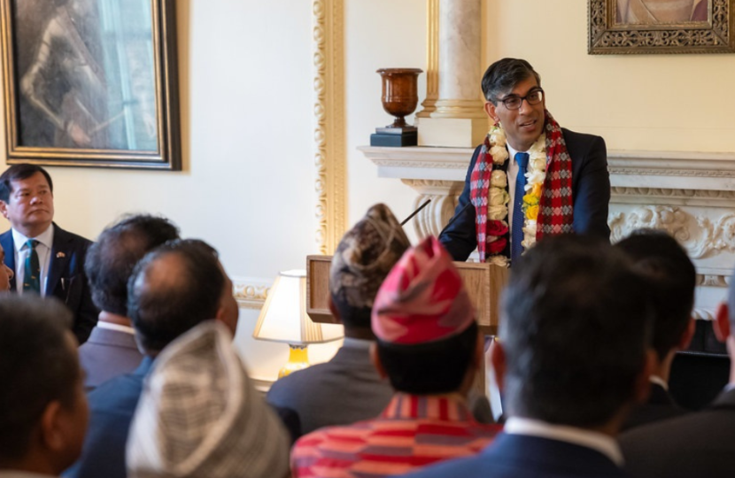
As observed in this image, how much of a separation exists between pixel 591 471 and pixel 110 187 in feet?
30.4

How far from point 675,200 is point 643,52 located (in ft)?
2.44

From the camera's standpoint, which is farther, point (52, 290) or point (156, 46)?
point (156, 46)

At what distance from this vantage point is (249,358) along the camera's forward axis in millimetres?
11146

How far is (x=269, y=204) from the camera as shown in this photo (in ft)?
35.5

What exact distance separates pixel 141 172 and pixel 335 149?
4.93 feet

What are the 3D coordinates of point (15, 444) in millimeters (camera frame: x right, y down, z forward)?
(-527, 308, 2878)

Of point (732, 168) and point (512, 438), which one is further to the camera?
point (732, 168)

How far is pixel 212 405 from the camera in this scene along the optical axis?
2210 mm

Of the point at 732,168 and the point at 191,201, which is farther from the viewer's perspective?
the point at 191,201

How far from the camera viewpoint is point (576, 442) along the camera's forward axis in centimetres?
247

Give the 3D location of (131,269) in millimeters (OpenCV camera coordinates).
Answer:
(-610, 79, 4967)

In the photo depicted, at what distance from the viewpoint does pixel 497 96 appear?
22.8 ft

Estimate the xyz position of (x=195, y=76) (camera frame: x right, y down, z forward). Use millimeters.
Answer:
(-981, -925, 10944)

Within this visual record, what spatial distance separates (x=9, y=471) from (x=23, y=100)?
896cm

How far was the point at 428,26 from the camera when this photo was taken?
9.78m

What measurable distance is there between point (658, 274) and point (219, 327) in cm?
155

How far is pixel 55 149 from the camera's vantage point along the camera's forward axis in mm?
11549

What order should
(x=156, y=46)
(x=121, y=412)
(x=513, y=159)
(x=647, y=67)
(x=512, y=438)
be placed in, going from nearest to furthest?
(x=512, y=438) → (x=121, y=412) → (x=513, y=159) → (x=647, y=67) → (x=156, y=46)

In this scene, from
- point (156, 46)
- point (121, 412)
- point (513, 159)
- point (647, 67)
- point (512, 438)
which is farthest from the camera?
point (156, 46)

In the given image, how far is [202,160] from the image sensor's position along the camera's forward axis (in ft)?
36.3

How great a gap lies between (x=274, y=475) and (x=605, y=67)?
7.09 meters

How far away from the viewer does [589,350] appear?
245cm
